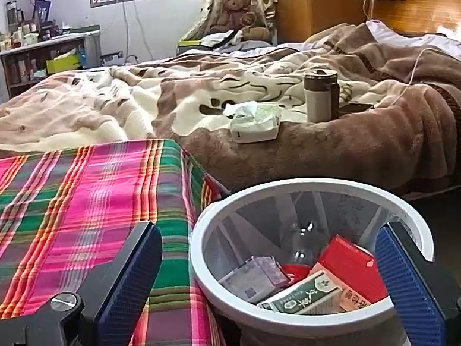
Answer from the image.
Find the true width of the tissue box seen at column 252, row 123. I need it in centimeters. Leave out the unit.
11.4

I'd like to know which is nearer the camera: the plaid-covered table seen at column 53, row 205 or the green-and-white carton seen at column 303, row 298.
green-and-white carton

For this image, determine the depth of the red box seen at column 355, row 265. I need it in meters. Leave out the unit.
0.335

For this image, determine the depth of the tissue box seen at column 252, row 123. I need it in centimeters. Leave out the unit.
78.2

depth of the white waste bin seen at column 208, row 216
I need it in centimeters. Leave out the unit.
38.7

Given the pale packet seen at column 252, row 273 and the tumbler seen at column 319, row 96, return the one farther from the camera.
tumbler

